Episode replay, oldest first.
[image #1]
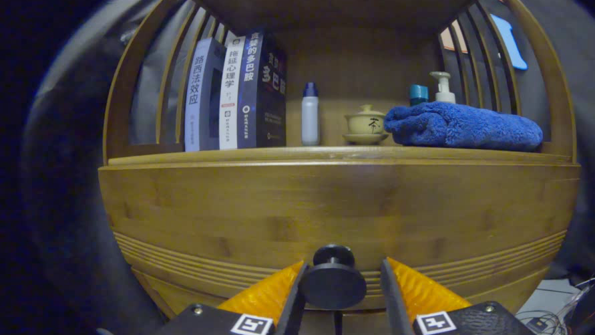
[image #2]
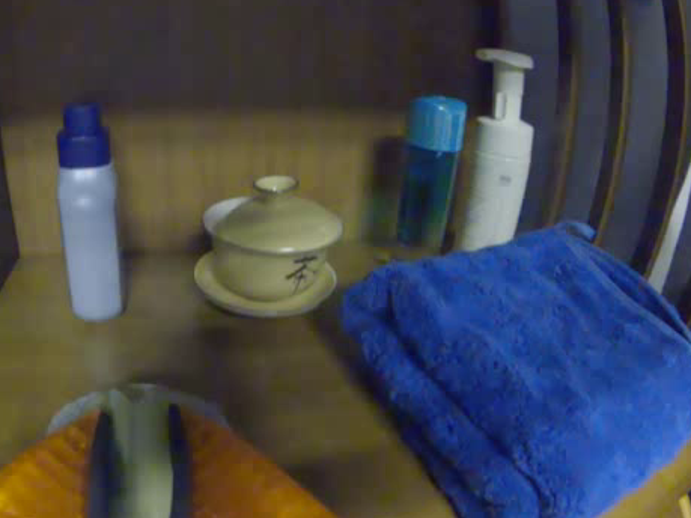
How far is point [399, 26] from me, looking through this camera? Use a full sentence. The distance between the camera and point [399, 26] comes out to 349 mm.
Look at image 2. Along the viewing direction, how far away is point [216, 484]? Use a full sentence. The camera sees point [216, 484] at a depth of 96 mm.
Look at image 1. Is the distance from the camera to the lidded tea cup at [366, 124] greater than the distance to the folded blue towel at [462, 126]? Yes
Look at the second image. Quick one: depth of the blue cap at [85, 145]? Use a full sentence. Relative to the camera, the blue cap at [85, 145] sits at a depth of 214 mm.
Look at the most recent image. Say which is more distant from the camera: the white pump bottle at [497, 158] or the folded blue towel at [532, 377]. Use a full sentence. Of the white pump bottle at [497, 158] and the folded blue towel at [532, 377], the one farther from the camera is the white pump bottle.
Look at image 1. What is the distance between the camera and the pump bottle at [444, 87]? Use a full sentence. From where the picture was taken, the pump bottle at [444, 87] is about 351 mm away.
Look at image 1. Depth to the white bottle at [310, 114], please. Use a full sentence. From the lens, the white bottle at [310, 114] is about 387 mm away.
